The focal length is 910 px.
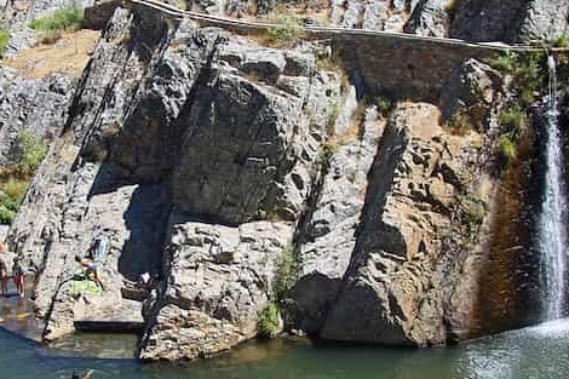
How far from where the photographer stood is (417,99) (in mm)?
24190

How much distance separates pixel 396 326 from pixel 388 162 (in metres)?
4.20

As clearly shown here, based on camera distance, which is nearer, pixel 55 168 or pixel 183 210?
pixel 183 210

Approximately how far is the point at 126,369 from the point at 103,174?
7.93 m

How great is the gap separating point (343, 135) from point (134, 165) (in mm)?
6391

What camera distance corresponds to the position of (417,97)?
24223 mm

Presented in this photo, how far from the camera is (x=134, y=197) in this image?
84.6 ft

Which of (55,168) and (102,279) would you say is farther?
(55,168)

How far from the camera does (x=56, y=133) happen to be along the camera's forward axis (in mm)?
30675

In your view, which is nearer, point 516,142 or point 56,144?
point 516,142

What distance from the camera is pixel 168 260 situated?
2269 cm

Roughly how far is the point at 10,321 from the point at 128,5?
1387 centimetres

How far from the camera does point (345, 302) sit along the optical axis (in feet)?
71.3

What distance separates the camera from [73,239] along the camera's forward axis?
24783 mm

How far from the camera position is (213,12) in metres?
30.6

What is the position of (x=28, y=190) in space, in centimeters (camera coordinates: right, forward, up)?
(-813, 2846, -3)

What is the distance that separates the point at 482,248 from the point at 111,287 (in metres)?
9.29

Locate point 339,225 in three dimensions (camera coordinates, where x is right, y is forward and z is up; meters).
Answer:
(1.35, 22.79, -0.90)

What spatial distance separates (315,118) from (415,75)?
2839 millimetres

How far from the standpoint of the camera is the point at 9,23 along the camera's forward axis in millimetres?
36722

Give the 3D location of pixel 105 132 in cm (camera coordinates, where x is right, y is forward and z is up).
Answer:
(-544, 2746, 173)
